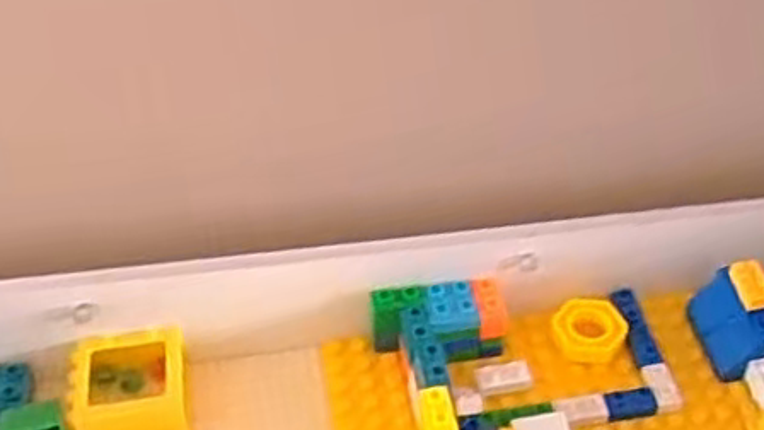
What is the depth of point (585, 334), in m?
0.639
